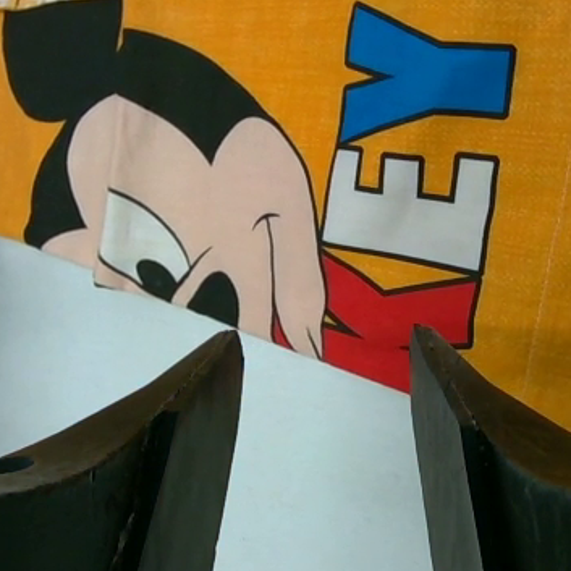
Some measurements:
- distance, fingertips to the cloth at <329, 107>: 5.5 inches.
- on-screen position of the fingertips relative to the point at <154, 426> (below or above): Above.
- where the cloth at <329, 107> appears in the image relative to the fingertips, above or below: Above.
